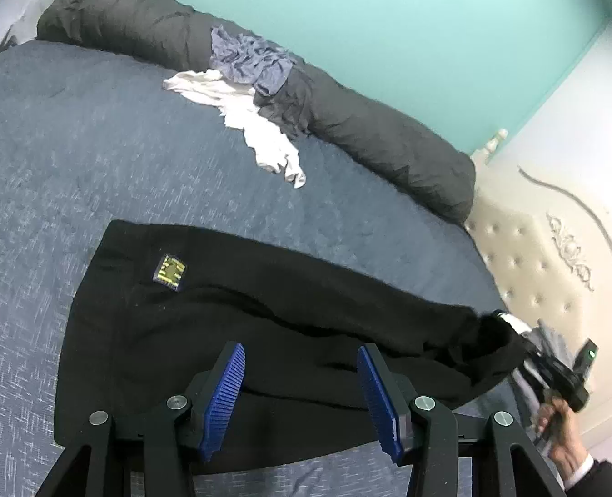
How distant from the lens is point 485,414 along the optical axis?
0.45m

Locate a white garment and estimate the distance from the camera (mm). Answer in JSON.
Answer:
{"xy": [253, 117], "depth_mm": 625}

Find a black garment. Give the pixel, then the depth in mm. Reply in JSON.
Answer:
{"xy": [253, 318], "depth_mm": 250}

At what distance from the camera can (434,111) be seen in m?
1.11

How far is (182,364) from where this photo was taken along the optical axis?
0.616 feet

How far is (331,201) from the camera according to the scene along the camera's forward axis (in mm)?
622

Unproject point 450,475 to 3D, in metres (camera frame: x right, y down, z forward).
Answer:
(0.035, 0.052, 0.043)

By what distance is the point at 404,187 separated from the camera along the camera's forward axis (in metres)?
1.00

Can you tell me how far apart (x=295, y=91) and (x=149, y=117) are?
43.0 centimetres

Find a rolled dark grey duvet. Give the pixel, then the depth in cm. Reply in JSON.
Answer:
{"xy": [344, 114], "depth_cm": 81.9}

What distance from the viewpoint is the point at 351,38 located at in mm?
872

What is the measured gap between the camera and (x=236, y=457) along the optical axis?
179mm

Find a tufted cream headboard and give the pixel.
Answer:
(548, 259)

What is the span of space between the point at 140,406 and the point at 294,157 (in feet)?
1.87

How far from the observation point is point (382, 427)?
7.3 cm

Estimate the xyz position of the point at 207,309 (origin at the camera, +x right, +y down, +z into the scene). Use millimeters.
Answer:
(-84, 51, 224)

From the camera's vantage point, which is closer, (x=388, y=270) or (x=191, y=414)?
(x=191, y=414)

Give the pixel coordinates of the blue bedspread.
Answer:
(27, 168)

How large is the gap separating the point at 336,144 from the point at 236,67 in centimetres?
40.3

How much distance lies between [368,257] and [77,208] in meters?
0.50

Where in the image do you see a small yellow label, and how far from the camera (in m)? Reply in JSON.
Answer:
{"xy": [169, 273], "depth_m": 0.225}

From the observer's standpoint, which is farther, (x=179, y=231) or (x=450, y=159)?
(x=450, y=159)

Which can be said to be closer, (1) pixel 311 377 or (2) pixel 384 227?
(1) pixel 311 377
